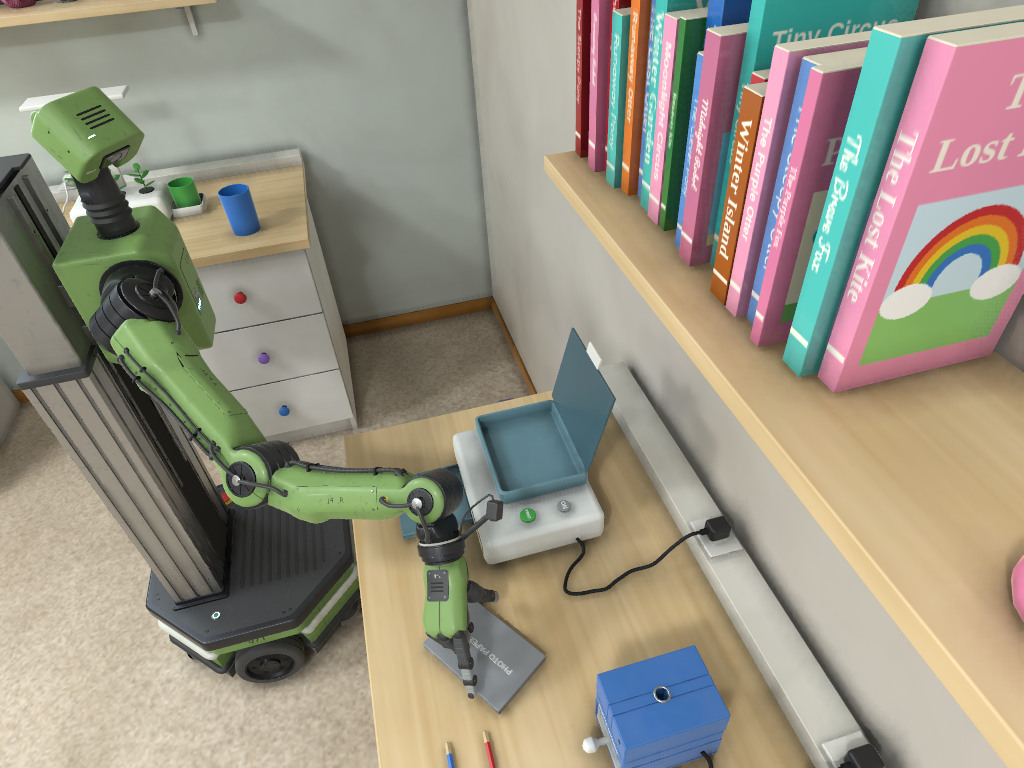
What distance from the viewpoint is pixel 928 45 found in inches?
14.23

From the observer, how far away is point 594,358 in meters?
1.034

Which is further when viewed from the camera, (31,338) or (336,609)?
(336,609)

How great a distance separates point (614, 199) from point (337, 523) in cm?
128.1

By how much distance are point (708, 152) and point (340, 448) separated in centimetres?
194.4

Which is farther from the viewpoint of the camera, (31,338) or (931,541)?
(31,338)

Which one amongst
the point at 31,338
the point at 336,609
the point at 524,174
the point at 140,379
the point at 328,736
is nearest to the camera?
the point at 140,379

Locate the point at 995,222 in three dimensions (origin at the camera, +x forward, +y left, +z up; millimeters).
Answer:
(435, -318, 106)

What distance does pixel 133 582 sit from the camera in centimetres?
194.3

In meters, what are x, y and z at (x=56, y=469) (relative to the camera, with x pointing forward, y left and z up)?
(2.311, 1.592, -0.299)

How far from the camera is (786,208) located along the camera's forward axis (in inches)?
18.70

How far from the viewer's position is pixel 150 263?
109.5 centimetres

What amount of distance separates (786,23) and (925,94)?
0.579ft

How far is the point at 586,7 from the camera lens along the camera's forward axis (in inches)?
29.69

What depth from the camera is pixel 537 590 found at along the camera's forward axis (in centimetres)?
102.0

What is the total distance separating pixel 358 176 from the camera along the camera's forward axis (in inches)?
94.33

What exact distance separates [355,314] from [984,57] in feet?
8.418

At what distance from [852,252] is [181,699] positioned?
1850mm

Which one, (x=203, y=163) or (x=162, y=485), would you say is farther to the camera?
(x=203, y=163)

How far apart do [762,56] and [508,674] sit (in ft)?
2.597

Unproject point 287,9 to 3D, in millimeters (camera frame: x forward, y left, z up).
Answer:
(2019, 686, 1144)

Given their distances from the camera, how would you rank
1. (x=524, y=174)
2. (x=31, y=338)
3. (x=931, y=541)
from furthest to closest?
(x=524, y=174) → (x=31, y=338) → (x=931, y=541)

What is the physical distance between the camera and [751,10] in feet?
1.663
